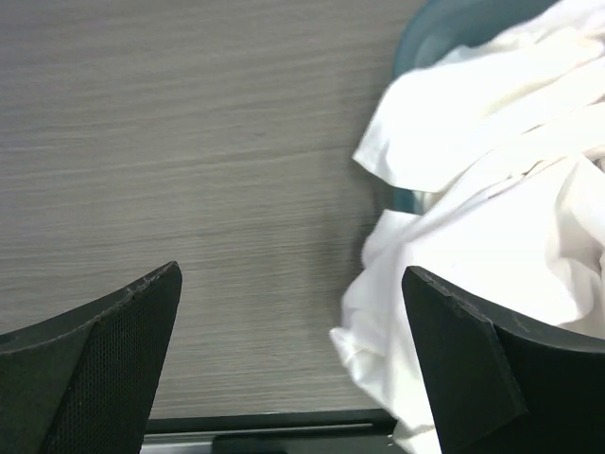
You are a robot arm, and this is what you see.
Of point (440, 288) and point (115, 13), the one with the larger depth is point (115, 13).
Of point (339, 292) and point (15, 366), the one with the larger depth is point (339, 292).
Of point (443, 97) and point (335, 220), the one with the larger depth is point (335, 220).
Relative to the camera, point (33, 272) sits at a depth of 34 cm.
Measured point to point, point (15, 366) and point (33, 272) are 35 cm apart.
